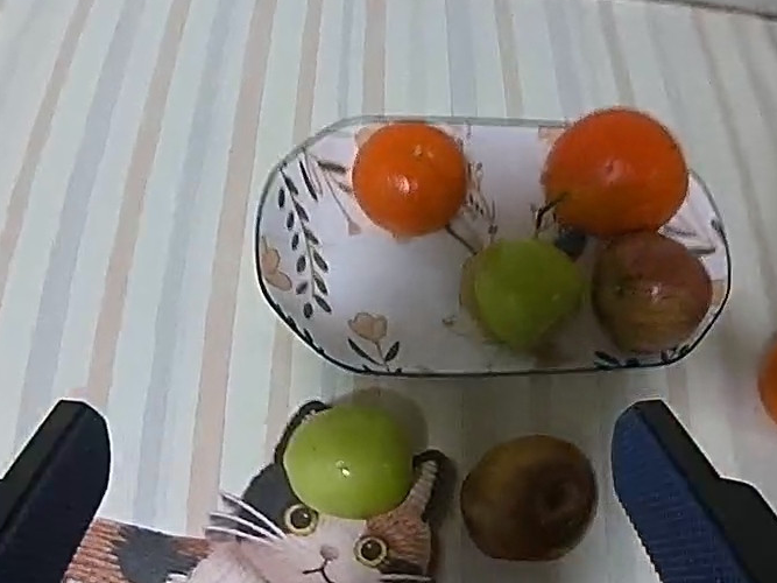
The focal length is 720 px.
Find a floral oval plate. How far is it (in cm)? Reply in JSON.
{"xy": [306, 222], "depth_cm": 40.7}
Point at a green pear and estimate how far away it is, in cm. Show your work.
Position in the image: (525, 288)
Edge pixels: (474, 255), (565, 327)
Size in pixels = √((565 - 474)² + (327 - 255)²) = 116 px
Real size ≈ 6.0 cm
Distance from the camera = focal length · real size / size in pixels = 720 · 6.0 / 116 = 37.2 cm
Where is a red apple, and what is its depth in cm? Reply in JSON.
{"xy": [651, 288], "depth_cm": 33.6}
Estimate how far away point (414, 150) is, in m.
0.38
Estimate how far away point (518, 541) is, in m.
0.29
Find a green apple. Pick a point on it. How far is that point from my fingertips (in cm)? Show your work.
Where the fingertips would meet: pixel (355, 394), depth ≈ 13.1 cm
Green apple: pixel (352, 459), depth ≈ 30.5 cm
Ahead = object depth - fingertip depth = 30.5 - 13.1 = 17.4 cm
Right of the fingertips ≈ -0.2 cm
Down from the fingertips ≈ 7.7 cm
Straight-line distance = √(ahead² + right² + down²) = √(17.4² + (-0.2)² + 7.7²) = 19.0 cm
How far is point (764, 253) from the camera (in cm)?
42.0
